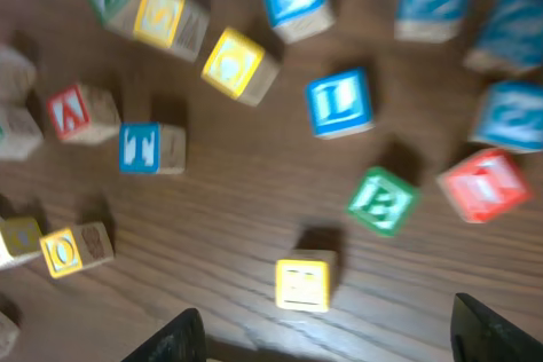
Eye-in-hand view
[request] If the screen darkens row by row starting at the bottom, which of the yellow-faced cube at (77,246) or the yellow block at (237,54) goes dark first?
[reply] the yellow-faced cube
[request] If pixels are streamed from the bottom row upward, does the yellow-faced cube at (77,246) arrive before the yellow block at (237,54)?
[reply] yes
[request] If the camera pans steadily, which direction, left or right, makes the yellow-faced cube at (77,246) drop out of view soonest?
[reply] right
[request] If the robot's leftward approach in the camera view was meant to end in line with the yellow-faced cube at (77,246), which error did it make, stopped short or overshot?
[reply] stopped short
